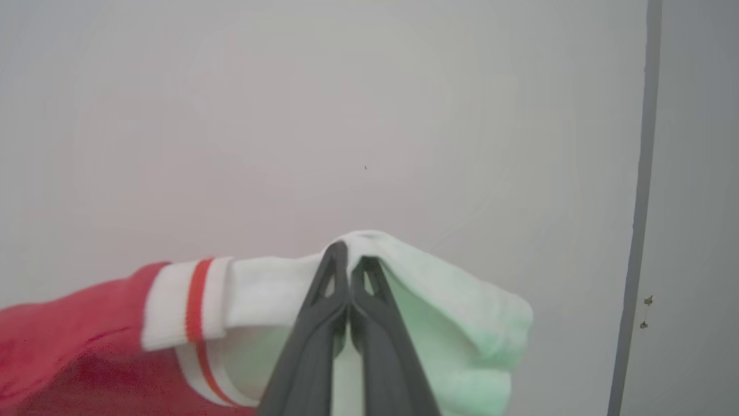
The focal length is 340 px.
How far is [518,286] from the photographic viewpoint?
358 millimetres

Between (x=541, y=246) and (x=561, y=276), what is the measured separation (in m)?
0.040

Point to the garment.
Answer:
(34, 366)

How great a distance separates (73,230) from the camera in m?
0.351

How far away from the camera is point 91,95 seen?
323 millimetres

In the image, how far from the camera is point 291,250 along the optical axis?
334 mm

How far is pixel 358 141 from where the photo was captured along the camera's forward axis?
1.014 ft

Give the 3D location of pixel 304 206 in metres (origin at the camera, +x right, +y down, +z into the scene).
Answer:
(-0.061, -0.001, 0.320)

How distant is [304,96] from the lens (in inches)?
12.44

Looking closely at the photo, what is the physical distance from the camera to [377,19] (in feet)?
1.021

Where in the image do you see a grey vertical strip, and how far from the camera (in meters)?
(645, 149), 0.368 meters

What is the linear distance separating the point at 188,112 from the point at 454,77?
27.2cm

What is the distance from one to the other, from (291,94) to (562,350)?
38.7cm

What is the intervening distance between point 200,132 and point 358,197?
175 millimetres

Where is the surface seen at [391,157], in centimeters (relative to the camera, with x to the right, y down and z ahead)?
(2.0, -4.7, 31.5)

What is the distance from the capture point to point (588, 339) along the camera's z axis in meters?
0.388
